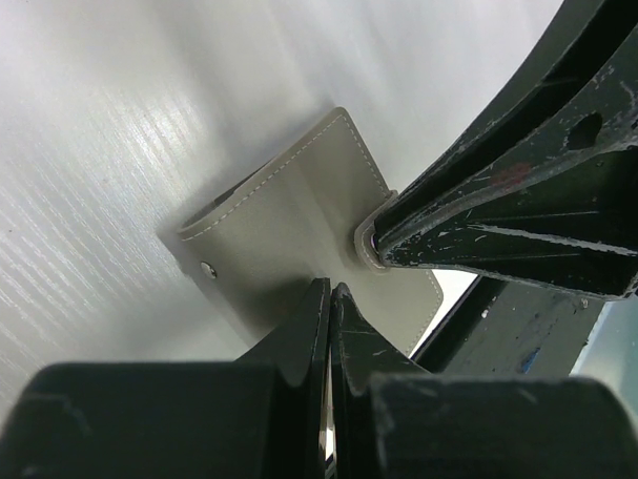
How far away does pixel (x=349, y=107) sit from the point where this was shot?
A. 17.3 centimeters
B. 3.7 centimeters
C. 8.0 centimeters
A
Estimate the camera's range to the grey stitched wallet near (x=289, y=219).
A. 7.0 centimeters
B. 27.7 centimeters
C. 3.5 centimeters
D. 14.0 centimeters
D
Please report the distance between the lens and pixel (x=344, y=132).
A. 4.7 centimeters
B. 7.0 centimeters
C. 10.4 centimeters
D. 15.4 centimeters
D
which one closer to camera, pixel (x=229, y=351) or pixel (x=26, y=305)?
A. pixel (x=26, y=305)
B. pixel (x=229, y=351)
A
